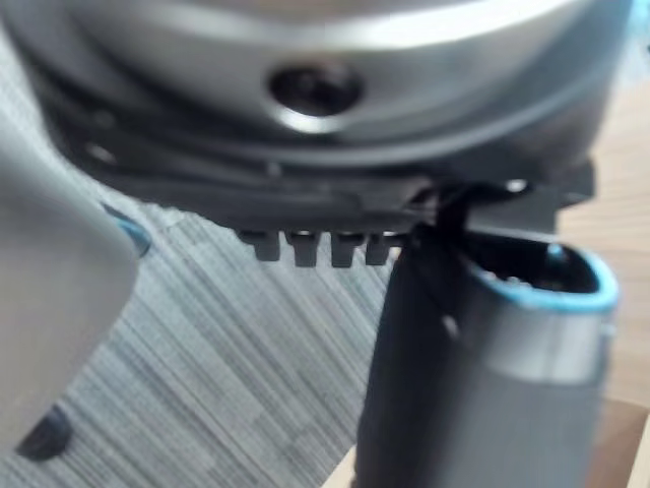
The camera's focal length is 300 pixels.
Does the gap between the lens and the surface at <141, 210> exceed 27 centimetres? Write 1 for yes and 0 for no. 1
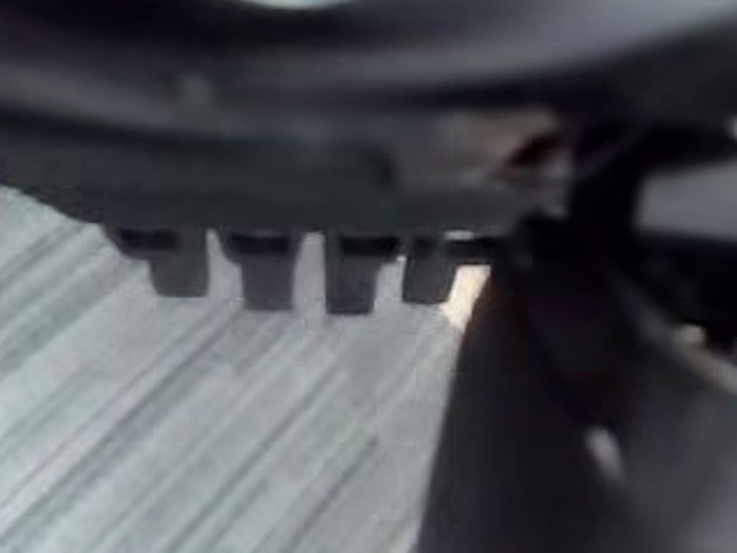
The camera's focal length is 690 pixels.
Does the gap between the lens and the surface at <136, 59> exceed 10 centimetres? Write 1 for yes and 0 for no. 0
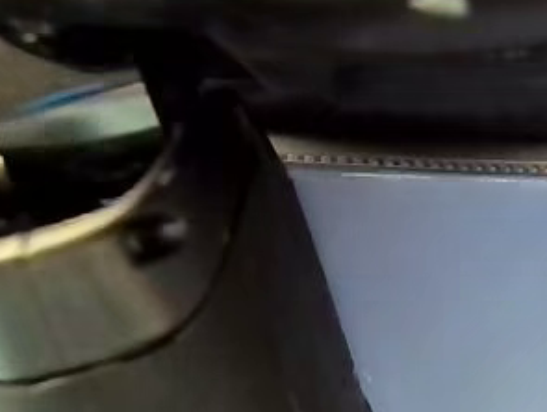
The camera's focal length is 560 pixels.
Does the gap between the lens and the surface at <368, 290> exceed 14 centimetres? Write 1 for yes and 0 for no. 0
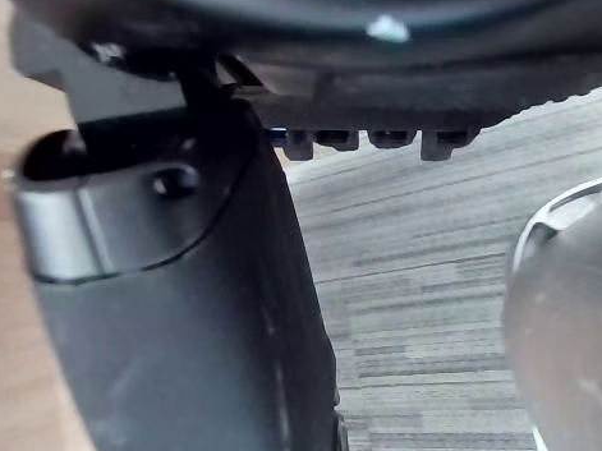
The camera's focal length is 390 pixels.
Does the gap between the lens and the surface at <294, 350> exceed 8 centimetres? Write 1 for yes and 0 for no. 0
